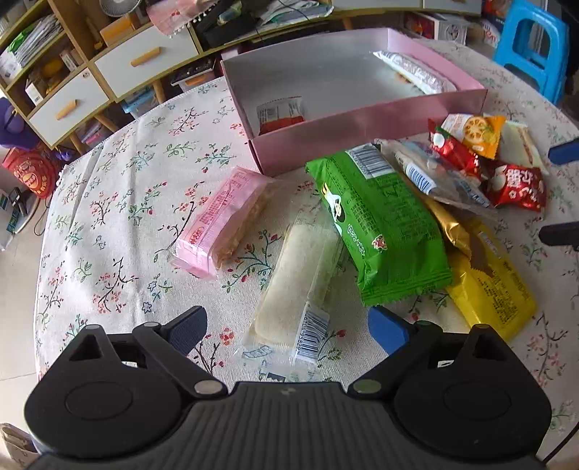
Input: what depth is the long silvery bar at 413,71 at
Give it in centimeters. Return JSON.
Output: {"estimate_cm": 24.1}
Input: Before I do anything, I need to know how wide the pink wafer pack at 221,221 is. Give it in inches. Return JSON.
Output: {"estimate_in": 1.4}
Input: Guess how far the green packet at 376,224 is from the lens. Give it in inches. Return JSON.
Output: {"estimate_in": 5.3}
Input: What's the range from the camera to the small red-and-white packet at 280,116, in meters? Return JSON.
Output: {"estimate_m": 0.242}
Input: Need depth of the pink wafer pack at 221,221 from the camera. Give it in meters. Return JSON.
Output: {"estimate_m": 0.180}
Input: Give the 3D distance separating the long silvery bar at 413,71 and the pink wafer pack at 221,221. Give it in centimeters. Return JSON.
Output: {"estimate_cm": 27.5}
